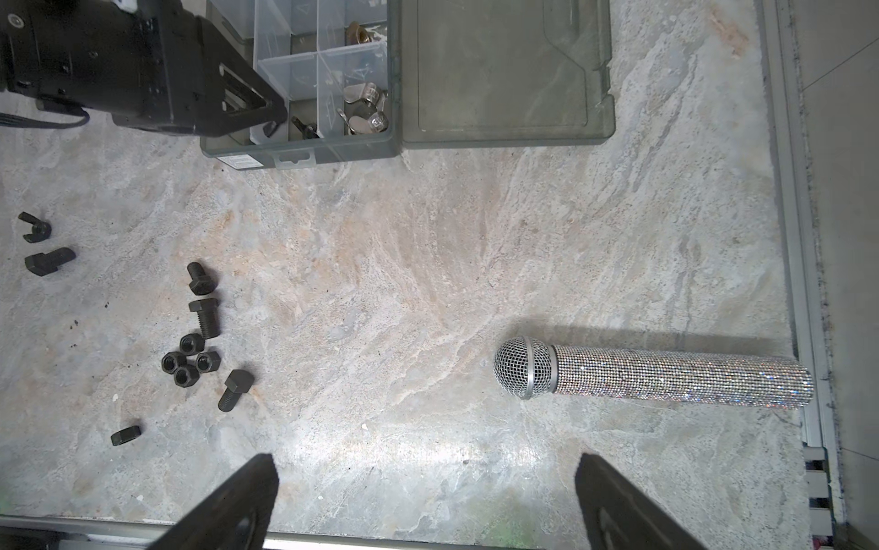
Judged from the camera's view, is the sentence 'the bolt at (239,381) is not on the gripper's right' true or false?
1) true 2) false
1) true
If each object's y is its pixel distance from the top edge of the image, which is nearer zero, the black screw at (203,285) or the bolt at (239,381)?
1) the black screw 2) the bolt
1) the black screw
